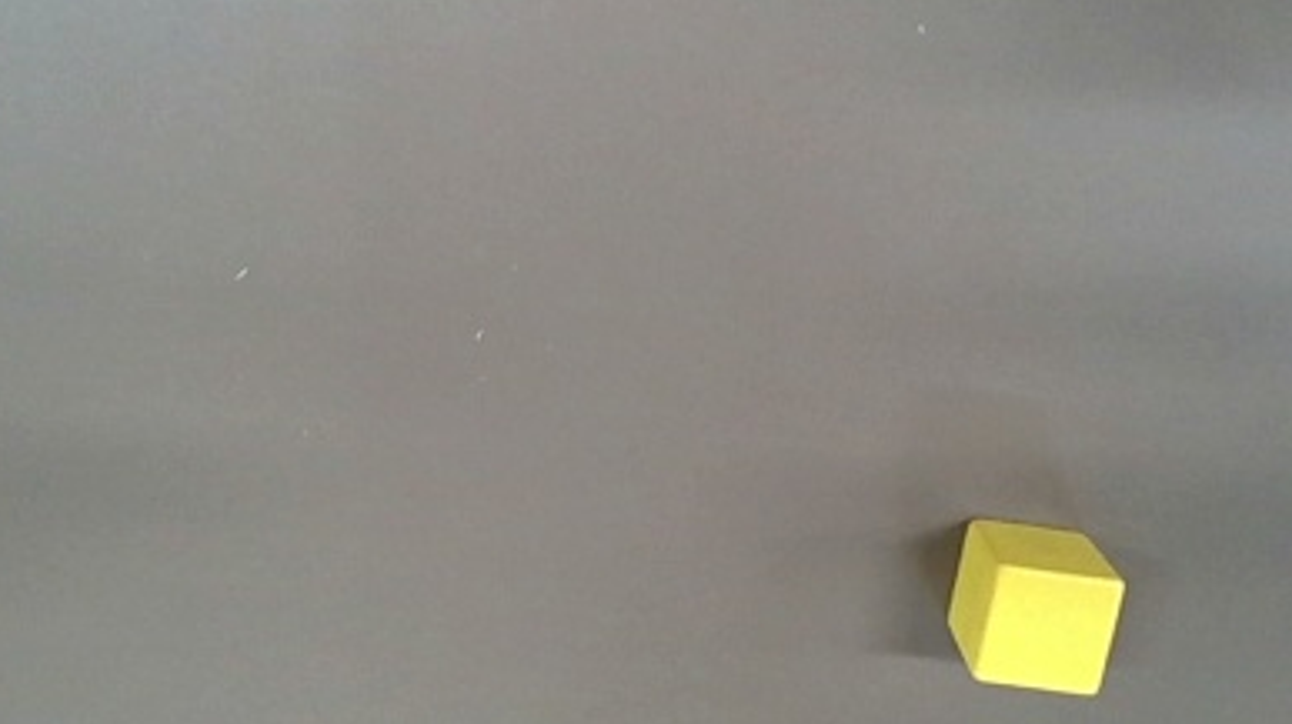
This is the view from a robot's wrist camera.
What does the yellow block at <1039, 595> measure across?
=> 6.2cm
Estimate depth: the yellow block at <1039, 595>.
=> 49.1cm
